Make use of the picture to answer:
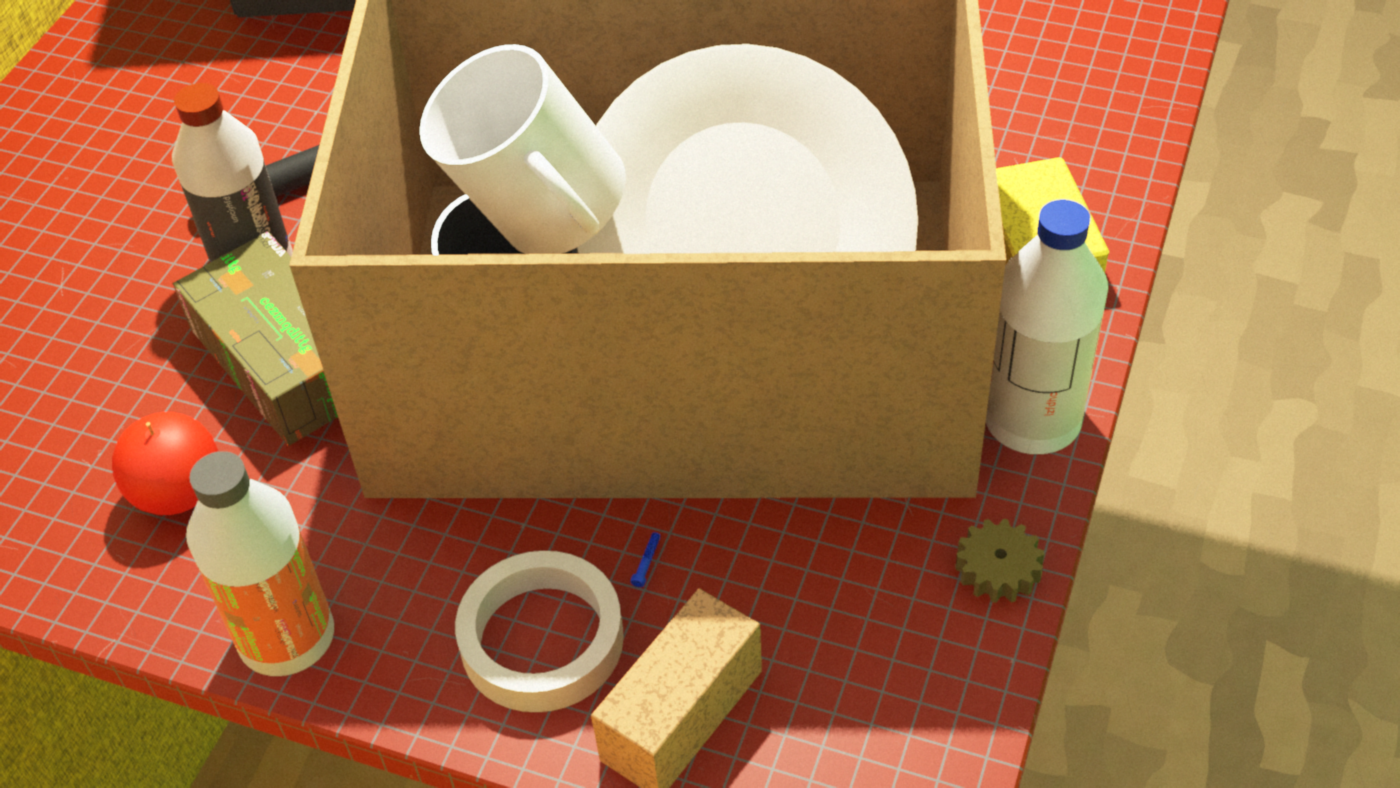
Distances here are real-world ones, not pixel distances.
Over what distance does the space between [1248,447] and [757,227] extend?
4.432 ft

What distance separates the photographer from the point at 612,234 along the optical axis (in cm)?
112.1

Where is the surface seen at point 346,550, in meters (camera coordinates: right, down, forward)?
(-0.228, 0.101, 1.128)

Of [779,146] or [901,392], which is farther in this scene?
[779,146]

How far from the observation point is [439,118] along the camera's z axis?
41.64 inches

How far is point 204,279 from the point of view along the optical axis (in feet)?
4.002

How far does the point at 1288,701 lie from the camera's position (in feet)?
6.740

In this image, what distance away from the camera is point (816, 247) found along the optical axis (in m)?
1.147

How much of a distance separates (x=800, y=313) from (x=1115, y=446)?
1.398 m

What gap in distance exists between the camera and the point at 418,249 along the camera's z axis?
128.6cm

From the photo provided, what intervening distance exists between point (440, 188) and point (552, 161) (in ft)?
1.091

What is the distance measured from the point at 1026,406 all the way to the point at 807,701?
23.9cm

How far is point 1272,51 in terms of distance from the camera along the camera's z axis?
9.179 ft

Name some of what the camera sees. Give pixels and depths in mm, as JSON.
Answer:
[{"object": "bottle", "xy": [223, 175], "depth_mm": 1197}]

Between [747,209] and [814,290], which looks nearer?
[814,290]

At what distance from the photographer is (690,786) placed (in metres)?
1.010

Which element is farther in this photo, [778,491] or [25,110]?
[25,110]

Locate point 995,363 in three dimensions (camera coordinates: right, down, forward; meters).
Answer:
(0.189, -0.019, 1.119)
